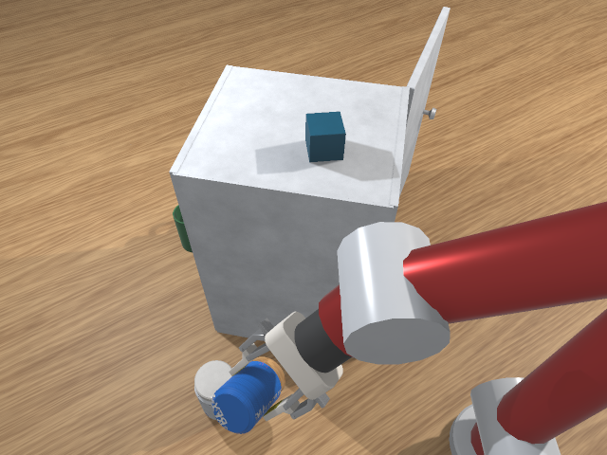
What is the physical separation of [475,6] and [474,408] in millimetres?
1689

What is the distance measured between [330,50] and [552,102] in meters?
0.76

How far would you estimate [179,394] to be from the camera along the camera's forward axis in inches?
35.89

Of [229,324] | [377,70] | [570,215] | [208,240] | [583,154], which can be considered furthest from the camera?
[377,70]

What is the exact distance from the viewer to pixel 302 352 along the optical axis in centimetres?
54.3

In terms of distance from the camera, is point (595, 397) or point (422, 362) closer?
point (595, 397)

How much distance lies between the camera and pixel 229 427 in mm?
594

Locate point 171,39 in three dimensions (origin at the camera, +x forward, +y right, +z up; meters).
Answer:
(1.727, -0.482, 0.686)

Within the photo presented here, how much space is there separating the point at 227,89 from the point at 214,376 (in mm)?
485

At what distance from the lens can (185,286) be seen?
3.493ft

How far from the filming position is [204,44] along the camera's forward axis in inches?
67.27

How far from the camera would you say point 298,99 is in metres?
0.74

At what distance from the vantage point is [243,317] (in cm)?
91.9

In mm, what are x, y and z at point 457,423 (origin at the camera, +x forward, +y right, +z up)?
(849, 276, -351)

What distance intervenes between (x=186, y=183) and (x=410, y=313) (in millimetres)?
357

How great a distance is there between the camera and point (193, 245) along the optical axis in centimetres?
76.1

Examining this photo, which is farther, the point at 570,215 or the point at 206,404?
the point at 206,404
